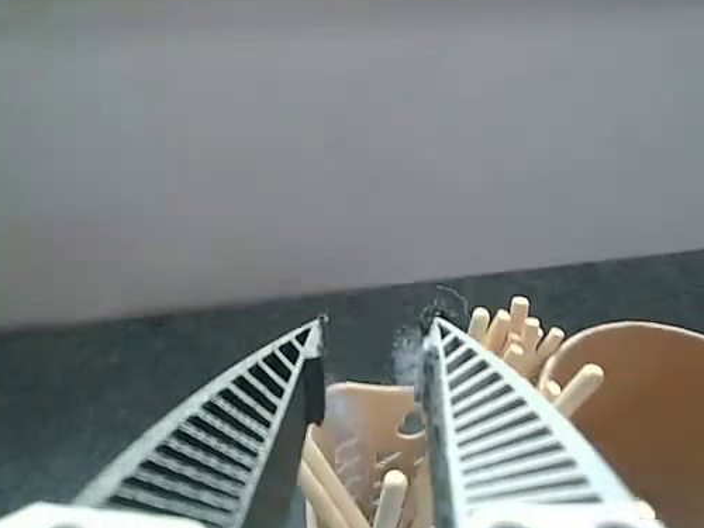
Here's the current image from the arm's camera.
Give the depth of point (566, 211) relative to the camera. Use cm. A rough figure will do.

47

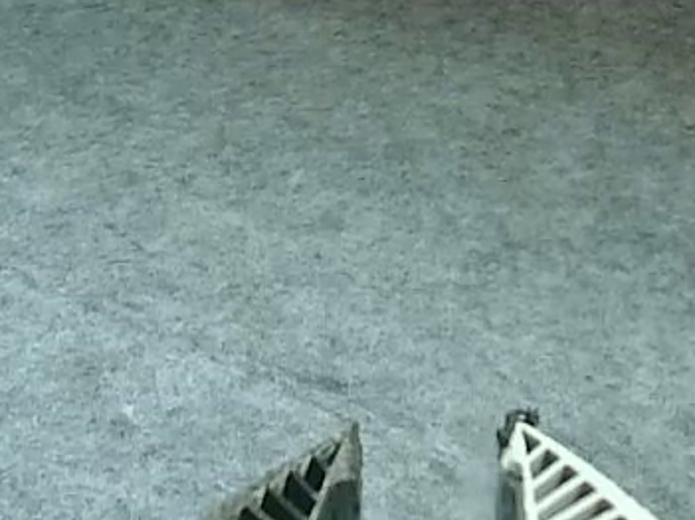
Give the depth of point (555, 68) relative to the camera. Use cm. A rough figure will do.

37

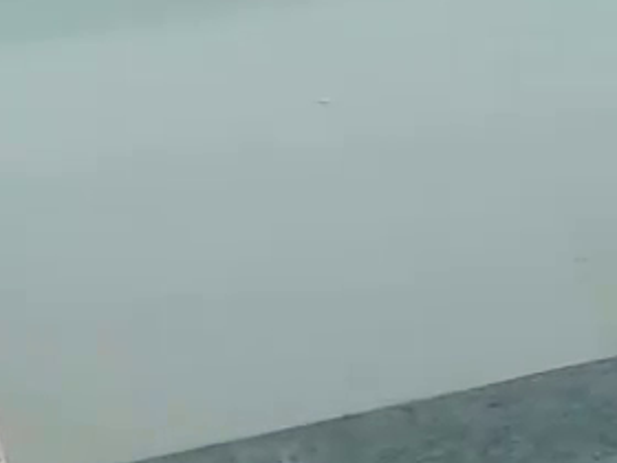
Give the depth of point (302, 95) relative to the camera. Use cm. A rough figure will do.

45

